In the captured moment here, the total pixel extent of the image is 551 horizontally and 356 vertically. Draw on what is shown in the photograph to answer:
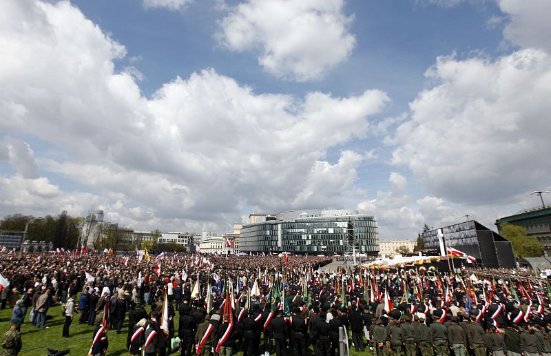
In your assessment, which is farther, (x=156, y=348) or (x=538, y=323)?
(x=538, y=323)

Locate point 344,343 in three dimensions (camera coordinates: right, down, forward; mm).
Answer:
(1746, 4179, 6867)

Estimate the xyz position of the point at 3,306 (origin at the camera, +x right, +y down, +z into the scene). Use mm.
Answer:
(-16672, 7882, 16703)

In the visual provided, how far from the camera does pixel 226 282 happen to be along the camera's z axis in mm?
23891

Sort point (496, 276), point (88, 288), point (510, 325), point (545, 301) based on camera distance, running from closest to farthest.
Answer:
point (510, 325), point (88, 288), point (545, 301), point (496, 276)

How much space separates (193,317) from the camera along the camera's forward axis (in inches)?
417

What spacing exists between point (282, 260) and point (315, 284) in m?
30.2

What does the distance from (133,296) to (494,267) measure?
187 feet

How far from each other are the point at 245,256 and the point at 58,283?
56562 mm

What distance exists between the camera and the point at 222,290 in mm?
22406

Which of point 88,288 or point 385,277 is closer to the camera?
point 88,288

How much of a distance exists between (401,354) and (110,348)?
11.5 m

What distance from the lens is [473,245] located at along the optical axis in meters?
49.8

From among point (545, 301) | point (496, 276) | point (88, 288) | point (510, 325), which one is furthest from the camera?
point (496, 276)

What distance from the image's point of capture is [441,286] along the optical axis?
21.4m

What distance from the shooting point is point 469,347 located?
33.0 feet

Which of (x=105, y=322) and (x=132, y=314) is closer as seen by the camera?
(x=105, y=322)

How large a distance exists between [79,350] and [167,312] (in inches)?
172

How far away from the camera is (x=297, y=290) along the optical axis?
1834 cm

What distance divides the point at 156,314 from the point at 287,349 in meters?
5.65

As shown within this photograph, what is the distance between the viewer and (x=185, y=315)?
1062 cm

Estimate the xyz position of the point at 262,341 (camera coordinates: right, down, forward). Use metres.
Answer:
(-0.60, 7.63, 12.76)

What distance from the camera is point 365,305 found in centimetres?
1341
